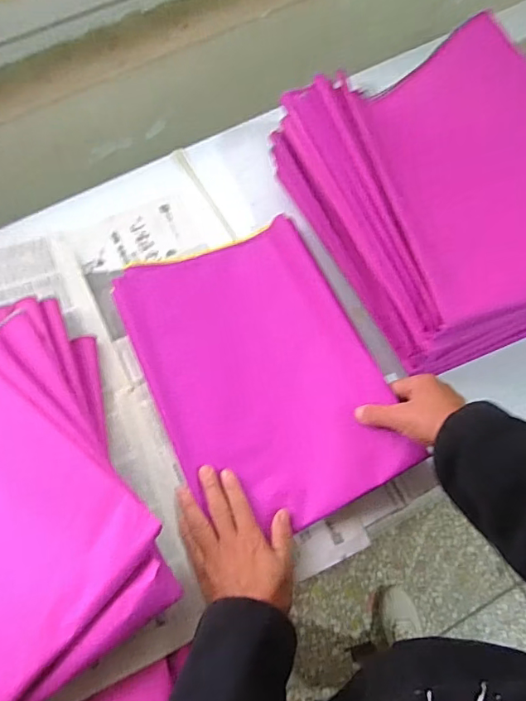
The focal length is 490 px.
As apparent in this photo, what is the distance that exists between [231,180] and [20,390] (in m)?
0.408

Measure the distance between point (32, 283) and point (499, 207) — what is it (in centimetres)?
54.8

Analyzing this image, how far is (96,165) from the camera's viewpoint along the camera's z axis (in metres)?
0.770

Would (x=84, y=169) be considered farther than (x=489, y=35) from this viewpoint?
Yes

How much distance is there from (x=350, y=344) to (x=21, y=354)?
0.359 m

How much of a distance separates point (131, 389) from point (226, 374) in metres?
0.116

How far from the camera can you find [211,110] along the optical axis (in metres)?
0.783

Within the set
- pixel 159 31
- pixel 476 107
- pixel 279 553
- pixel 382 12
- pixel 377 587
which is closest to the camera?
pixel 279 553

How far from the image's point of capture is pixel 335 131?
57.5cm

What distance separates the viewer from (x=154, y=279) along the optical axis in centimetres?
63.3

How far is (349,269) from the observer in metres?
0.609

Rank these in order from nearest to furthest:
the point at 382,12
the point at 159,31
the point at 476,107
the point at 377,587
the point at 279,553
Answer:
the point at 279,553 < the point at 476,107 < the point at 159,31 < the point at 382,12 < the point at 377,587

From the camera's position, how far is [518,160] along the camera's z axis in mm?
519

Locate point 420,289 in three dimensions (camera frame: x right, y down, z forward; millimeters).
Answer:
(153, -58, 482)

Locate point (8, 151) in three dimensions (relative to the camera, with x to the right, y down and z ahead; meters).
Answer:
(-0.343, -0.266, 0.699)

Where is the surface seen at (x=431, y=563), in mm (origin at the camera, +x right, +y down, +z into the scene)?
(447, 567, 1253)

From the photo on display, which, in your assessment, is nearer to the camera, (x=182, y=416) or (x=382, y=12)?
(x=182, y=416)

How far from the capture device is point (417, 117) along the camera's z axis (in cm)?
57.5

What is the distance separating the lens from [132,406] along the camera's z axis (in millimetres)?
575

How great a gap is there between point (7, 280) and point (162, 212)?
0.727 ft

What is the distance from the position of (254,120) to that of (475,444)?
58.9 cm

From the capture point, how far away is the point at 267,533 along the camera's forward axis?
49.8 cm

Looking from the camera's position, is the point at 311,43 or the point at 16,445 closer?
the point at 16,445
